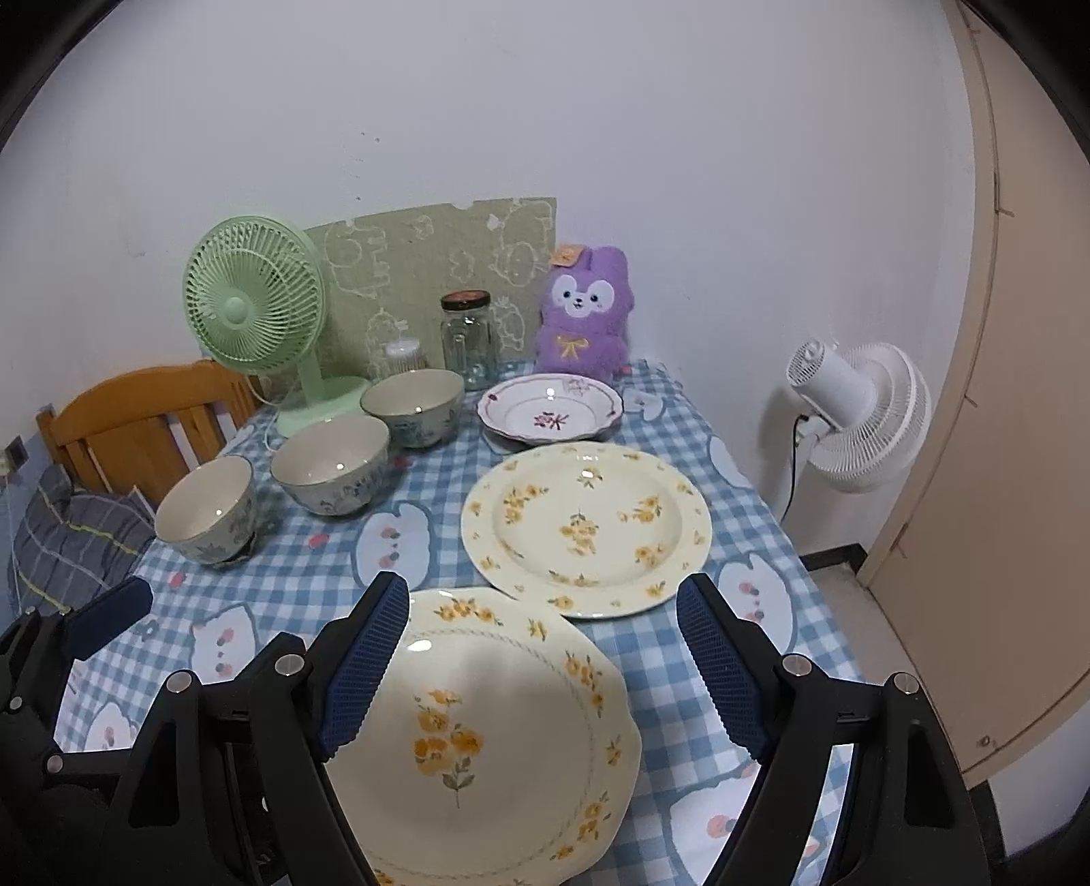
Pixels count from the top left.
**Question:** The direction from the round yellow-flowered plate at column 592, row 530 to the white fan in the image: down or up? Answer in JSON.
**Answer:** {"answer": "up"}

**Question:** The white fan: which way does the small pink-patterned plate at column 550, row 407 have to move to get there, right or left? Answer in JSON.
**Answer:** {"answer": "right"}

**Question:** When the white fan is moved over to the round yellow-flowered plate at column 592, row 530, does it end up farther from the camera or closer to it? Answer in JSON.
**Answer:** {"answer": "closer"}

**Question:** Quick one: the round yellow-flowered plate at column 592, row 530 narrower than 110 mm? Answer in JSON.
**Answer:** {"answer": false}

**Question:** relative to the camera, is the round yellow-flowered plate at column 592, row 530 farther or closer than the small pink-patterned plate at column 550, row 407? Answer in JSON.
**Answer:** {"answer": "closer"}

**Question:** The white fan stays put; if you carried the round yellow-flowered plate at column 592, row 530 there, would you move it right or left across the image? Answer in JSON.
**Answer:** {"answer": "right"}

